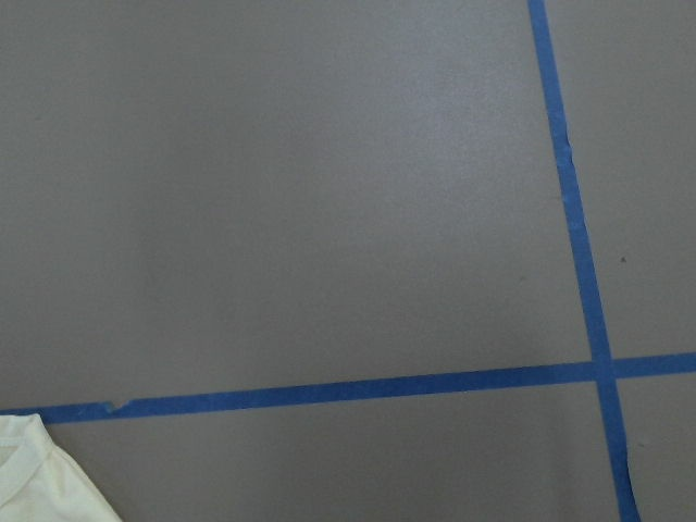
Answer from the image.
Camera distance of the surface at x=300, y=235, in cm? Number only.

29.4

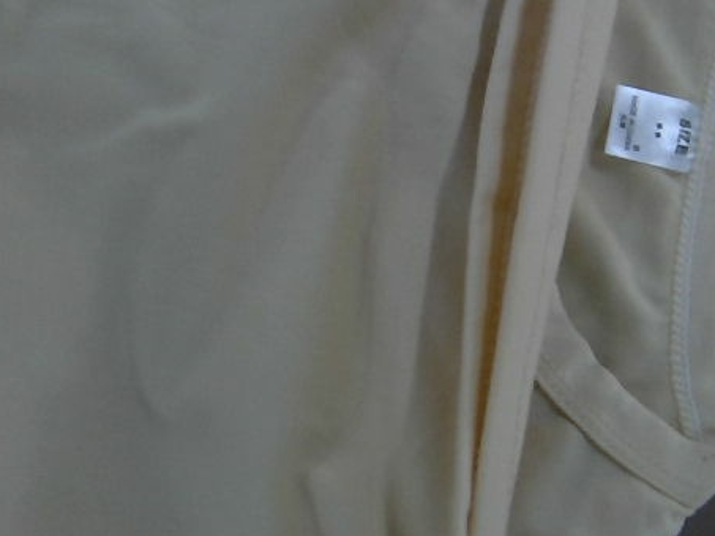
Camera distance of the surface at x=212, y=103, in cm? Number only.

19.4

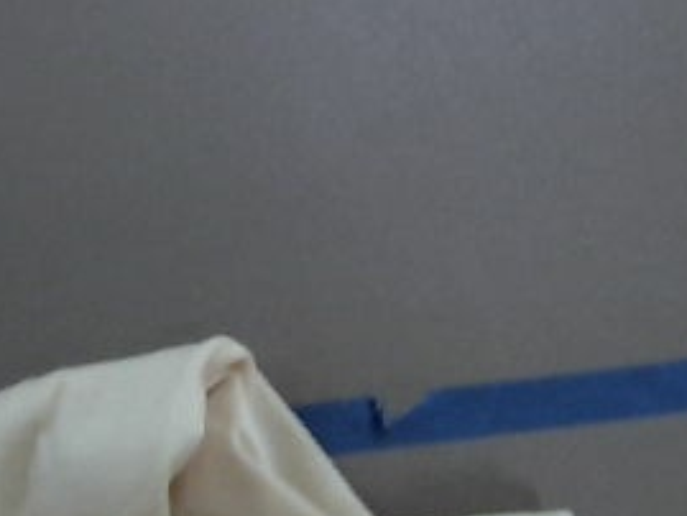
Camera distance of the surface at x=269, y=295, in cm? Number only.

23.4

